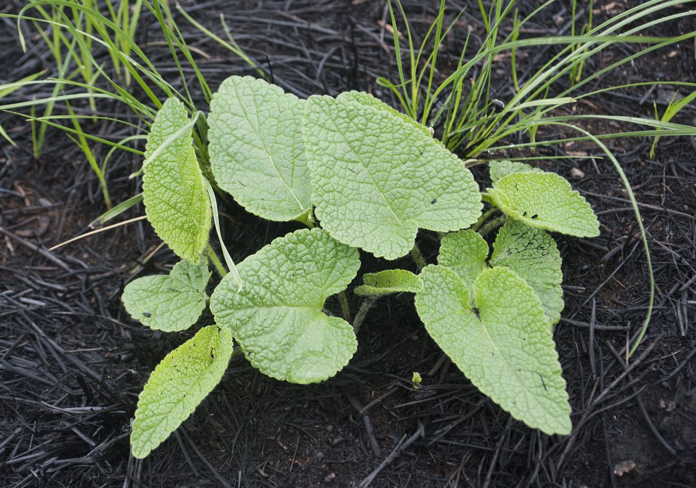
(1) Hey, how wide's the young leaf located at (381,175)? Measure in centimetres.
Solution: 8.2 centimetres
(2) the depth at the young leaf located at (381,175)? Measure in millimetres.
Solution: 349 millimetres
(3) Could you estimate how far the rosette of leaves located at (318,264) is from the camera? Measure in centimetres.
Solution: 34.1 centimetres
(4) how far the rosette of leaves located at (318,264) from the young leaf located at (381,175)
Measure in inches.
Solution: 2.6 inches
